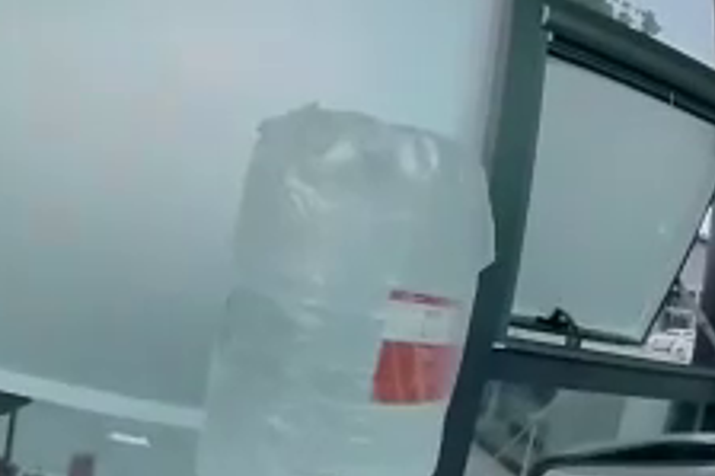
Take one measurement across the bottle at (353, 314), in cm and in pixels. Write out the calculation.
True span ≈ 22.4 cm
Endpoints: (232, 291), (464, 336)
Span in the image = √((464 - 232)² + (336 - 291)²) = 236 px
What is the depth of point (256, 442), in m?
0.43
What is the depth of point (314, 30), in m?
1.04
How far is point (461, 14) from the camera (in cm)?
109.0
